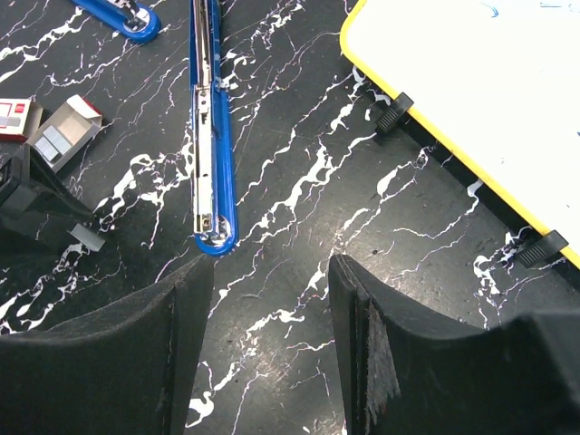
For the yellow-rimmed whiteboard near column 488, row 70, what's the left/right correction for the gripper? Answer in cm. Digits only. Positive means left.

-15.2

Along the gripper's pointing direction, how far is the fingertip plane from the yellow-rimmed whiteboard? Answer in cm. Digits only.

15.8

